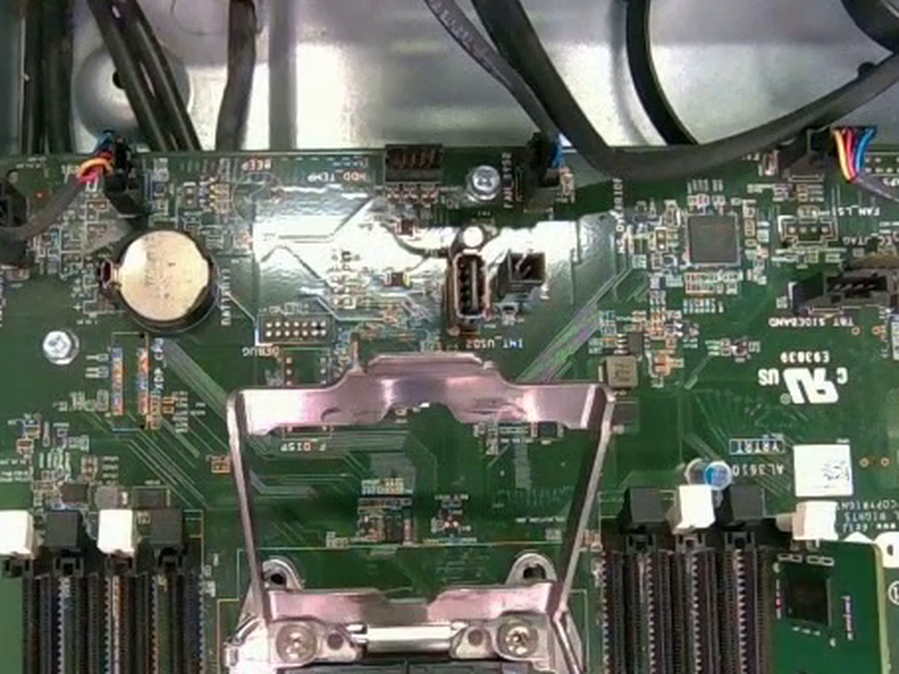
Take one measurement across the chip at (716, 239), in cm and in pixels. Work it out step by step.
True span ≈ 1.1 cm
Edge pixels: (688, 239), (737, 239)
Span in the image = 737 - 688 = 49 px
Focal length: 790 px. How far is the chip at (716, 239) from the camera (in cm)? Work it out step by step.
Depth = focal length × true span / span in the image = 790 × 1.1 / 49 = 17.7 cm
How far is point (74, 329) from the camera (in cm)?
17.3
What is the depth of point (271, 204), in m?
0.175
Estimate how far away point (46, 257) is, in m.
0.174
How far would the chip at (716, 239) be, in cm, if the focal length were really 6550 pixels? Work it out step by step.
Depth = focal length × true span / span in the image = 6550 × 1.1 / 49 = 147.0 cm
